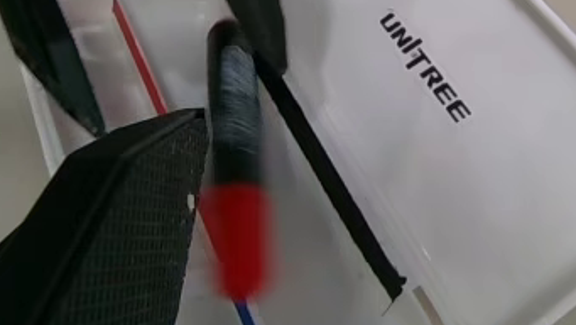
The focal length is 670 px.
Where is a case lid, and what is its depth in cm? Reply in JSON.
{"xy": [504, 166], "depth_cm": 18.8}
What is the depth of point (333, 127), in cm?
23.0
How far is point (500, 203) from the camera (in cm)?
18.6
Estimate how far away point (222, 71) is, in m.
0.231
